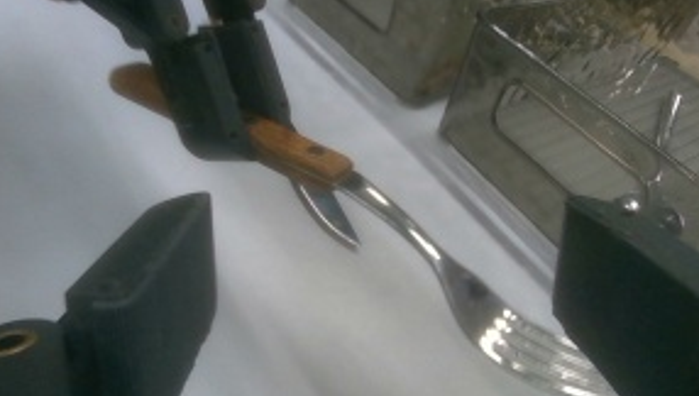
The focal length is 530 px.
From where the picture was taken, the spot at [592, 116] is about twenty-three centimetres away.
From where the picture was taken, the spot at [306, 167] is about sixteen centimetres away.
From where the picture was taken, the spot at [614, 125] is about twenty-two centimetres away.
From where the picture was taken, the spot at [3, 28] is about thirty-one centimetres away.
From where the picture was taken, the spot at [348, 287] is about twenty-three centimetres away.
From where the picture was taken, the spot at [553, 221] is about twenty-six centimetres away.
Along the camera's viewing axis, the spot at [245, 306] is twenty-one centimetres out.
